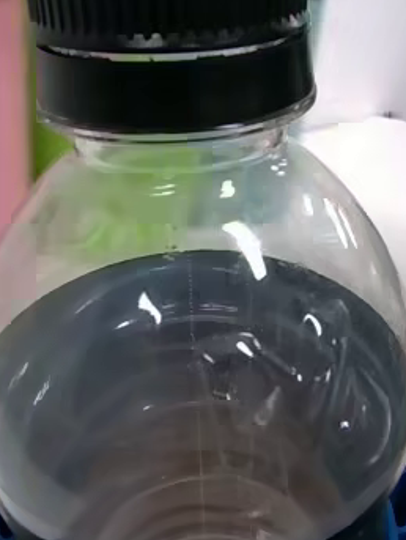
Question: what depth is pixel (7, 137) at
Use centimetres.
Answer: 42.5 cm

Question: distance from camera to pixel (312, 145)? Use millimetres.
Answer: 910 mm

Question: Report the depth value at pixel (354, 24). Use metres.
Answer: 0.942 m

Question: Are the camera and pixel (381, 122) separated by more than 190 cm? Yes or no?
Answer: no

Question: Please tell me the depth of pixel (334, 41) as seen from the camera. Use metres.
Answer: 0.925 m

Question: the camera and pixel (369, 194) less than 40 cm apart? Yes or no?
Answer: no

